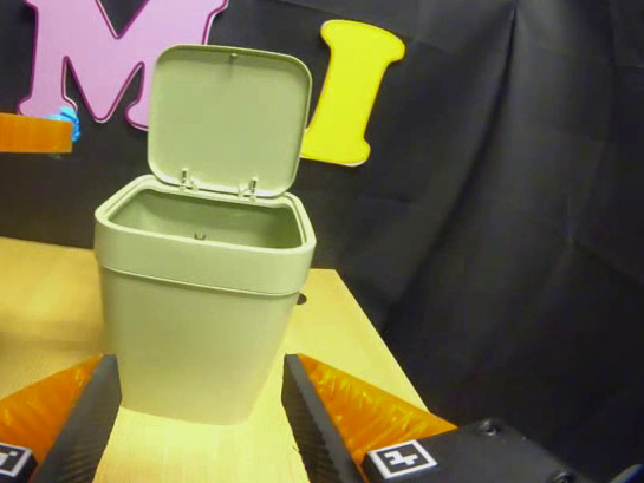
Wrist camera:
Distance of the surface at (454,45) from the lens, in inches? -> 24.4 inches or so.
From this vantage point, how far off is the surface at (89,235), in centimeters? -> Maybe 68.0 centimeters.
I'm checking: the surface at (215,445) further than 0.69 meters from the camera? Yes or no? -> No
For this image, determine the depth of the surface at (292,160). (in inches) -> I'd say 18.1 inches.
